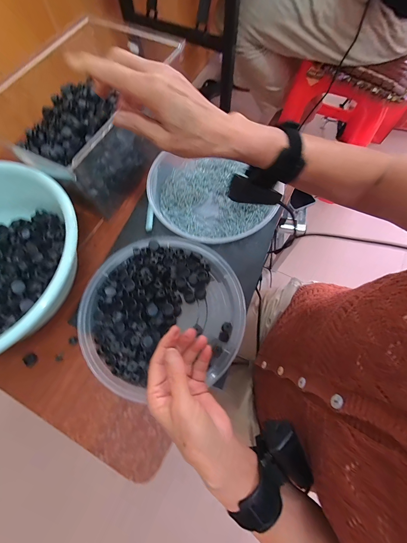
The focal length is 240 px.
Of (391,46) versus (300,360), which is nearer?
(300,360)

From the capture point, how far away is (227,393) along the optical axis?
471mm

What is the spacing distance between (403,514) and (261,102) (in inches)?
45.13

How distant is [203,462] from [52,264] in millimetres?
313

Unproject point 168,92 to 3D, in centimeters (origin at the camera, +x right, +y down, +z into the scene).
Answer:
(-2.9, -15.1, 20.3)

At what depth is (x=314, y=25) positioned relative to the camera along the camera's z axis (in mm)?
644

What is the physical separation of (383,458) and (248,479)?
0.417ft

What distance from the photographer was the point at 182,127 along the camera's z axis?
0.217 m

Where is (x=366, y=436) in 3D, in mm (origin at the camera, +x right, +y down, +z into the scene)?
(119, 120, 176)

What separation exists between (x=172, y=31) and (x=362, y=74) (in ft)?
1.826

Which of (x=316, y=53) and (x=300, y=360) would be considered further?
(x=316, y=53)

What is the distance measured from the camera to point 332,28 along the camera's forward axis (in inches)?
24.92

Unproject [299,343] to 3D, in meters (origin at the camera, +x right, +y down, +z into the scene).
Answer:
(0.123, 0.092, 0.308)

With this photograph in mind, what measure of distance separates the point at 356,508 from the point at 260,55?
1.032m

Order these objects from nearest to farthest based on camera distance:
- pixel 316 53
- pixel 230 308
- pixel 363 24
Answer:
1. pixel 230 308
2. pixel 363 24
3. pixel 316 53

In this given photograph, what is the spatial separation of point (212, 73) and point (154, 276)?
4.685 ft

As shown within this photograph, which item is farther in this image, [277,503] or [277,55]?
[277,55]

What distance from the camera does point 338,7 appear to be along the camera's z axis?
0.606 meters

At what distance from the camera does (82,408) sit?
32.7 cm

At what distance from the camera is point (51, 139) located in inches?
16.18

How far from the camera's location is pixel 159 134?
0.225m

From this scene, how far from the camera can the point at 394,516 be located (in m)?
0.148

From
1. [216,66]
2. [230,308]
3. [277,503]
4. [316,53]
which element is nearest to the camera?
[277,503]
